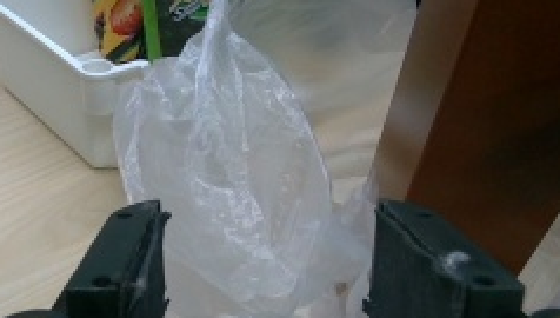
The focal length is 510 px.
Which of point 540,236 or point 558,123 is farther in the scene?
point 540,236

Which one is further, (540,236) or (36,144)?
(36,144)

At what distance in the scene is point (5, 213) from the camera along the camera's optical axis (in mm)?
278

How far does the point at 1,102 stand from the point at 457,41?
13.52 inches

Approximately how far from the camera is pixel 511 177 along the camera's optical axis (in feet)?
0.52

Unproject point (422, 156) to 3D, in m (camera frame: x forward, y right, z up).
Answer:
(0.154, 0.041, 0.000)

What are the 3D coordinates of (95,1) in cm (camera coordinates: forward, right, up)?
(39.8, -14.5, 12.3)

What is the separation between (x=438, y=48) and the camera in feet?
0.48

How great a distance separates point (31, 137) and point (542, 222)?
0.31m

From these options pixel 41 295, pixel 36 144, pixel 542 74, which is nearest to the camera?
pixel 542 74

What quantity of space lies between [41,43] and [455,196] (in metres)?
0.23

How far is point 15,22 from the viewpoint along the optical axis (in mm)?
294

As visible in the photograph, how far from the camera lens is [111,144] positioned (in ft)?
0.99

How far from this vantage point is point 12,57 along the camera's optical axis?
331 millimetres

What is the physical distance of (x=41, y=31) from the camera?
40.7 centimetres

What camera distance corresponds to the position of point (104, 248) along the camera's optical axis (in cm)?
7.9

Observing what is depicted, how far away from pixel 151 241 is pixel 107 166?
24.7 cm

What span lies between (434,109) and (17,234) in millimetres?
228

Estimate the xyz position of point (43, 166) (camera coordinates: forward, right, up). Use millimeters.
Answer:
(316, -152, -4)

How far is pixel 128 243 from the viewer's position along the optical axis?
0.08 meters

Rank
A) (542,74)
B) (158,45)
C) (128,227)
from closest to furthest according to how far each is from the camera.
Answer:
(128,227), (542,74), (158,45)

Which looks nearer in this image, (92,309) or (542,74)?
(92,309)

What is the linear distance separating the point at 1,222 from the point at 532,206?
0.849ft
